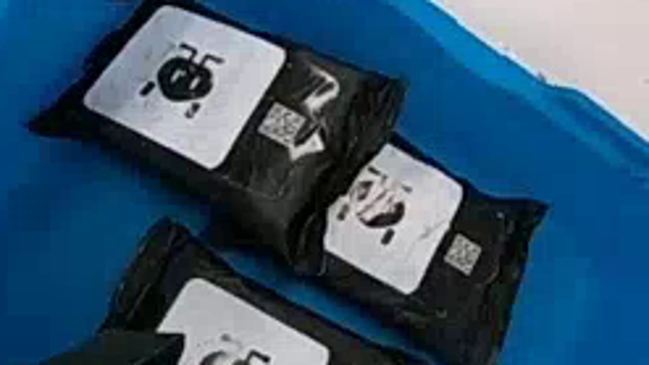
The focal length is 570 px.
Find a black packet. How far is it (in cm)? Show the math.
Pixel: (250, 119)
Edge pixels: (98, 45), (352, 178)
Size in pixels = √((352 − 98)² + (178 − 45)²) = 287 px
Real size ≈ 12.1 cm
Depth = focal length × real size / size in pixels = 570 × 12.1 / 287 = 24.0 cm
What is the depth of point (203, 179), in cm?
22.2
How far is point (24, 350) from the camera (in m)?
0.222
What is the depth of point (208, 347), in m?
0.221
